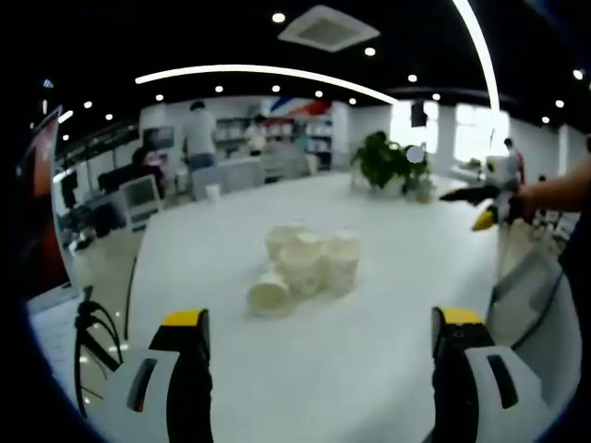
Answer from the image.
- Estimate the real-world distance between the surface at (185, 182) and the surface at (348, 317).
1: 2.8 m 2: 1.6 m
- 1
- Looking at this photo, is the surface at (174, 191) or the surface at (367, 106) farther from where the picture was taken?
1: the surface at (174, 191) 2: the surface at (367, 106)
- 2
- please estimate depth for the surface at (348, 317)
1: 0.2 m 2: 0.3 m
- 2
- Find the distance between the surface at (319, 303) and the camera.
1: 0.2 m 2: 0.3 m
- 2
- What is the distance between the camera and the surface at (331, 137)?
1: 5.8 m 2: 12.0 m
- 1
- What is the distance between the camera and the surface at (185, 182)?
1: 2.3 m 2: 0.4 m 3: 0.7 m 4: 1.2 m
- 1
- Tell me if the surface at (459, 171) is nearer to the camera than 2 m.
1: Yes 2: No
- 2
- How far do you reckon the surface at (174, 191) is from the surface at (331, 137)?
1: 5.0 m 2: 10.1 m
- 1
